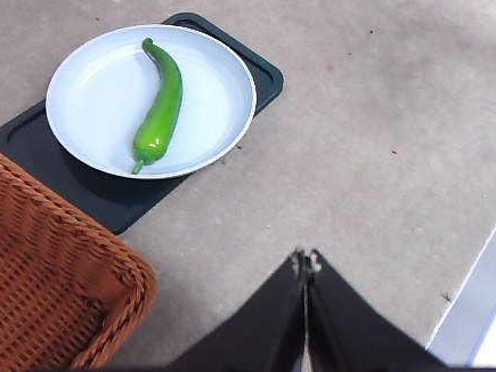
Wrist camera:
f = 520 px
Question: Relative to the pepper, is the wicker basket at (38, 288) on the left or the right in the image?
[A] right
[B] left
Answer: [B]

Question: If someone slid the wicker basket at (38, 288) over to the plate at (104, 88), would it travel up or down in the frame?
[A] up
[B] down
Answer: [A]

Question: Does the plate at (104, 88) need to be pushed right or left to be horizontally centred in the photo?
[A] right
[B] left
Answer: [A]

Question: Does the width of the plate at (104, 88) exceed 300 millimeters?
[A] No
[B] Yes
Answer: [A]

